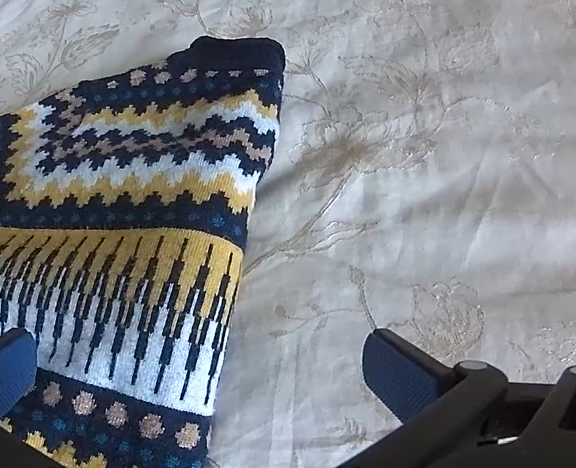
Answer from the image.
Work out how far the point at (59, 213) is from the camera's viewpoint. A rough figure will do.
~10 inches

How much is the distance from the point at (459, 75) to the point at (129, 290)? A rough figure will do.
~9 inches

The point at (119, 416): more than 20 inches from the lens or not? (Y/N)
N

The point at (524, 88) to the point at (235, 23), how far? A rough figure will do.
~8 inches

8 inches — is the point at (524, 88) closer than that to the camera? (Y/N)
N

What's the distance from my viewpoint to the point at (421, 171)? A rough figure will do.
~10 inches

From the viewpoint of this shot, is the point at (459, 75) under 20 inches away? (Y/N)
Y

